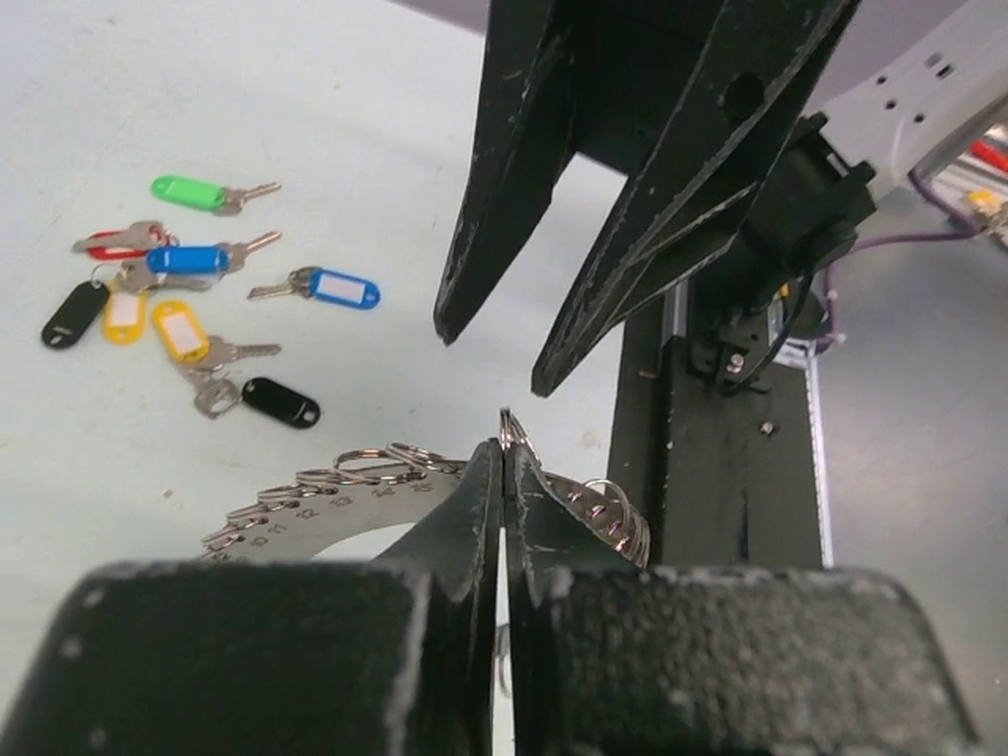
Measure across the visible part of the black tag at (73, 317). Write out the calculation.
Physical span ≈ 4.7 cm
Edges: (51, 346), (101, 282)
Span in pixels = √((101 − 51)² + (346 − 282)²) = 81 px
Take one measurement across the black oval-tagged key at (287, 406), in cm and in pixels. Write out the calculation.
Physical span ≈ 4.8 cm
Edges: (245, 386), (317, 420)
Span in pixels = √((317 − 245)² + (420 − 386)²) = 80 px
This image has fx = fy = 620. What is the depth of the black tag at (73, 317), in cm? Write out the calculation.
Depth = focal length × physical span / span in pixels = 620 × 4.7 / 81 = 36.0 cm
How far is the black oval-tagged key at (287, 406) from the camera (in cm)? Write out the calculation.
Depth = focal length × physical span / span in pixels = 620 × 4.8 / 80 = 37.2 cm
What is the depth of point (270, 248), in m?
0.428
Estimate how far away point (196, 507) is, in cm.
33.2
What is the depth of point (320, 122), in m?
0.500
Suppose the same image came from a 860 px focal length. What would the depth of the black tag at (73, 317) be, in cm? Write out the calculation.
Depth = focal length × physical span / span in pixels = 860 × 4.7 / 81 = 49.9 cm
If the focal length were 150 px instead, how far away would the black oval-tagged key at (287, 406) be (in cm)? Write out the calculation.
Depth = focal length × physical span / span in pixels = 150 × 4.8 / 80 = 9.0 cm
